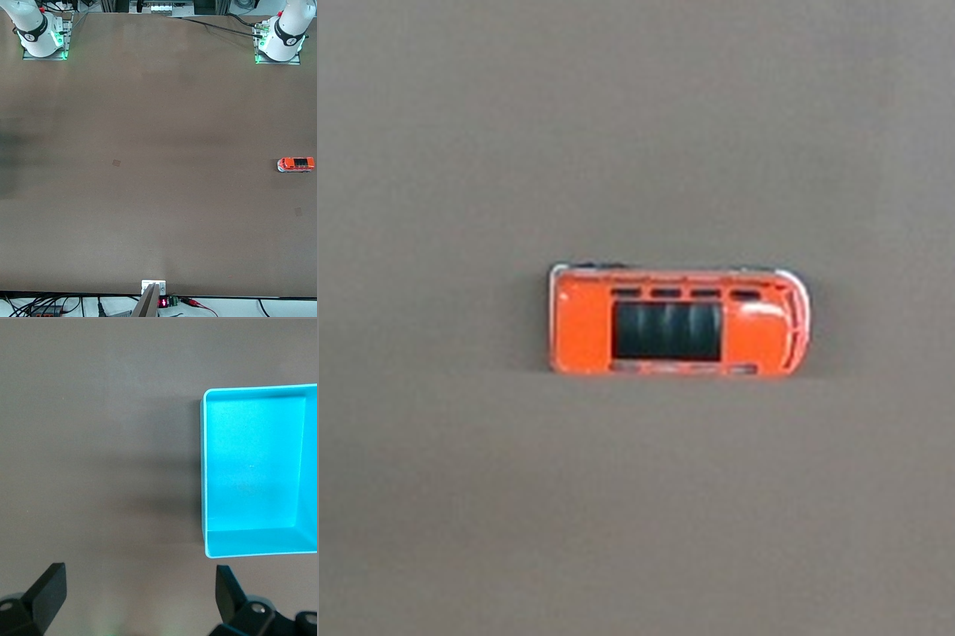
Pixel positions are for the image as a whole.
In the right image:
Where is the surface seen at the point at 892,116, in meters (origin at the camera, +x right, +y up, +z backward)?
(0.128, 0.100, -0.575)

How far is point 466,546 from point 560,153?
0.673ft

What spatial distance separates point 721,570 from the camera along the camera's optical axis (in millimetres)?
613

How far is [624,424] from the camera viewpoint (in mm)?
603

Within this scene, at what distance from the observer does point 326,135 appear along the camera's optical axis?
58.6 centimetres

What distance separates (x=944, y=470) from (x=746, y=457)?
0.10m

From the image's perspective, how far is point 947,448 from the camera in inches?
23.60

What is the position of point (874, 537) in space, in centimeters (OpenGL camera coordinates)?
(12.3, -11.2, -60.8)

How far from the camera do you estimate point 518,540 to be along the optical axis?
0.61 meters

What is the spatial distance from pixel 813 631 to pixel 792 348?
163mm

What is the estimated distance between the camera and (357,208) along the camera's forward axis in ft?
1.94

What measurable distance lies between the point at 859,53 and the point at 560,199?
0.16m

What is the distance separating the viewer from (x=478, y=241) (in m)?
0.59

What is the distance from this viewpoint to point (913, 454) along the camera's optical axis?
0.60 metres
